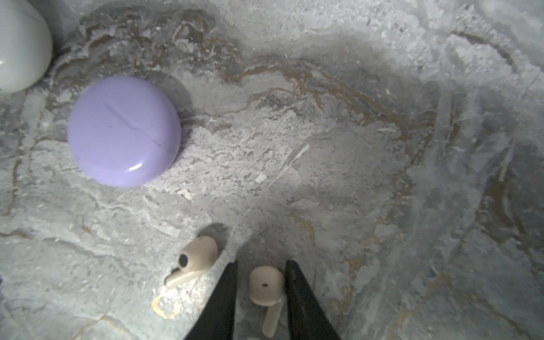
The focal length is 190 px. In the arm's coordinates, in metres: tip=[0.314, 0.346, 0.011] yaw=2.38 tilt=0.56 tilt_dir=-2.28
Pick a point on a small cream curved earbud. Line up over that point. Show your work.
Small cream curved earbud: pixel (267, 281)
Where the gripper would land: (260, 273)
Offset right in the picture ≈ 0.003 m
Offset up in the picture ≈ -0.002 m
Picture right, in the arm's axes = (cos(yaw), sin(yaw)) = (cos(2.38), sin(2.38)) = (-0.724, 0.690)
Picture up, in the arm's axes = (-sin(yaw), cos(yaw)) = (-0.690, -0.724)
Move = offset right · picture right + offset up · picture up = 0.003 · (-0.724, 0.690) + (-0.002) · (-0.690, -0.724) = (-0.001, 0.004) m
Target = tip + move = (0.314, 0.346) + (-0.001, 0.004) = (0.313, 0.350) m
Distance to move = √((-0.001)² + 0.004²) = 0.004 m
Lined up before moving (within 0.02 m)? 0.004 < 0.02, so yes
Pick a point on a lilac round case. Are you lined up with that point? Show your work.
Lilac round case: pixel (123, 123)
Where the gripper would land: (260, 273)
Offset right in the picture ≈ -0.061 m
Offset up in the picture ≈ 0.067 m
Picture right, in the arm's axes = (cos(yaw), sin(yaw)) = (cos(2.38), sin(2.38)) = (-0.724, 0.690)
Picture up, in the arm's axes = (-sin(yaw), cos(yaw)) = (-0.690, -0.724)
Move = offset right · picture right + offset up · picture up = -0.061 · (-0.724, 0.690) + 0.067 · (-0.690, -0.724) = (-0.002, -0.091) m
Target = tip + move = (0.314, 0.346) + (-0.002, -0.091) = (0.312, 0.255) m
Distance to move = √((-0.002)² + (-0.091)²) = 0.091 m
Lined up (within 0.02 m)? 0.091 ≥ 0.02, so no
